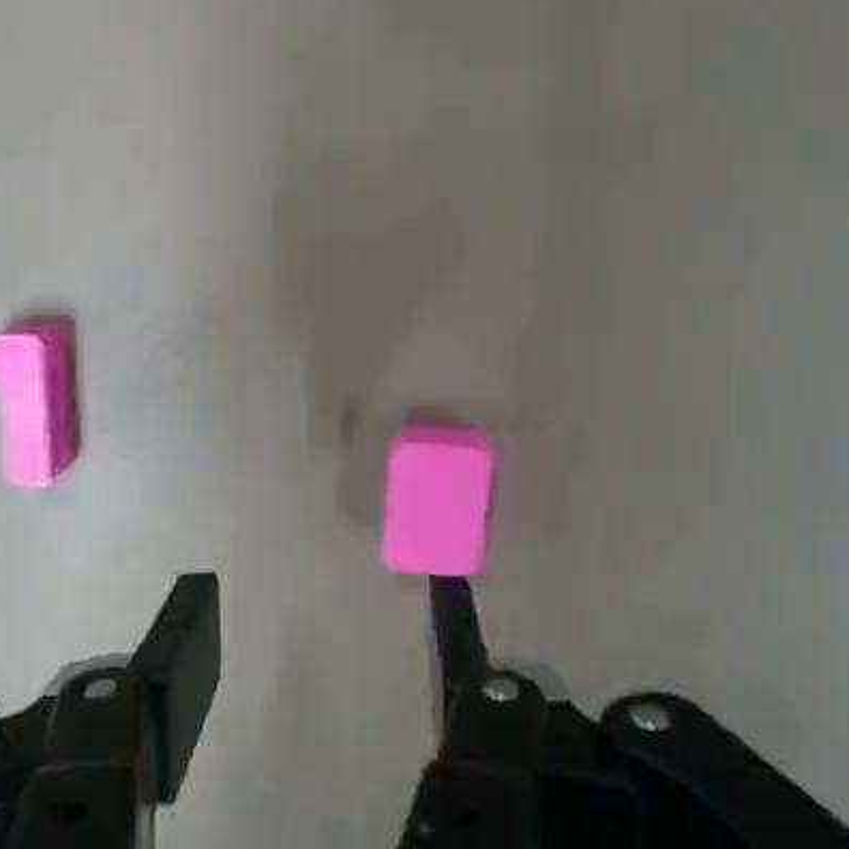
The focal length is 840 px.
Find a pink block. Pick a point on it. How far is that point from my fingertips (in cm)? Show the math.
Where the fingertips would meet: at (326, 616), depth ≈ 15.6 cm
Pink block: at (440, 500), depth ≈ 19.1 cm
Ahead = object depth - fingertip depth = 19.1 - 15.6 = 3.5 cm
Right of the fingertips ≈ 2.4 cm
Down from the fingertips ≈ -1.5 cm
Straight-line distance = √(ahead² + right² + down²) = √(3.5² + 2.4² + (-1.5)²) = 4.5 cm
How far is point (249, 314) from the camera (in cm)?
19.4
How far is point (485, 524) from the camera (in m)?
0.195
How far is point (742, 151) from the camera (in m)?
0.179
